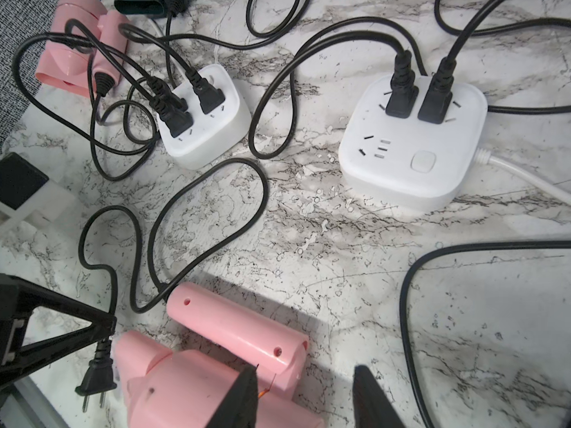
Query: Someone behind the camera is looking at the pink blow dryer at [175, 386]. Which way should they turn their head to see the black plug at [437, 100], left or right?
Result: right
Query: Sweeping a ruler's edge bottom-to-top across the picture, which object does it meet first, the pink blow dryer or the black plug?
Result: the pink blow dryer
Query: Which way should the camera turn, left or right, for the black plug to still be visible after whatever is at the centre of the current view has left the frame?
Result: right
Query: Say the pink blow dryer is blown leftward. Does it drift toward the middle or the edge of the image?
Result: the edge
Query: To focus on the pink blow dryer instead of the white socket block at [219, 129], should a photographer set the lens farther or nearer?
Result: nearer
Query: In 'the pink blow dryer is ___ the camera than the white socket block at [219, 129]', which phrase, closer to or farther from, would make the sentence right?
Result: closer to
